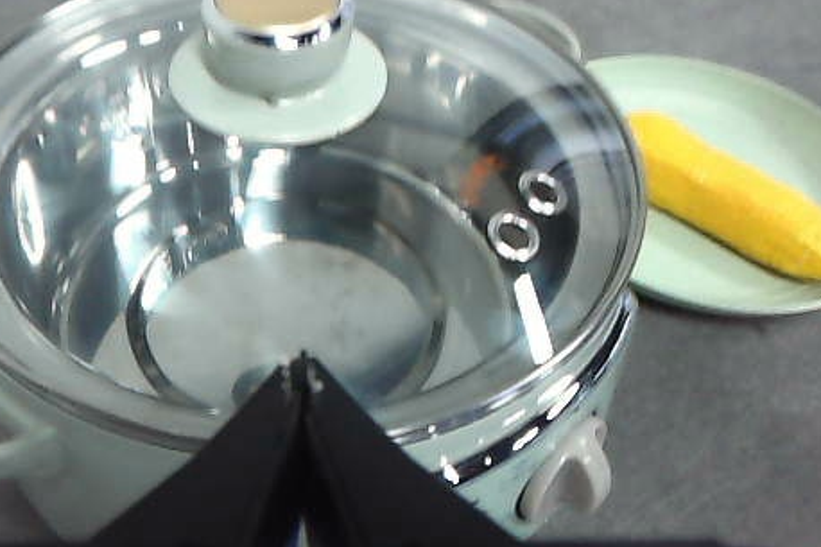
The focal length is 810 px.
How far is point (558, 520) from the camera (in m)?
0.334
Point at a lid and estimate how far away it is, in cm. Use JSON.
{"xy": [126, 260], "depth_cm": 34.3}
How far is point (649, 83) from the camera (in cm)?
51.7
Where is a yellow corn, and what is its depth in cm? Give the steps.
Location: (700, 183)
Edge pixels: (715, 238), (755, 169)
Size in the image = sqrt((755 - 715)^2 + (238 - 169)^2) = 80 px
True size ≈ 3.9 cm
Depth = focal length * true size / size in the image = 810 * 3.9 / 80 = 39.5 cm
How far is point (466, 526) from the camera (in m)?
0.080
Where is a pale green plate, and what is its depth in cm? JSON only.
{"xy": [750, 117], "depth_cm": 49.7}
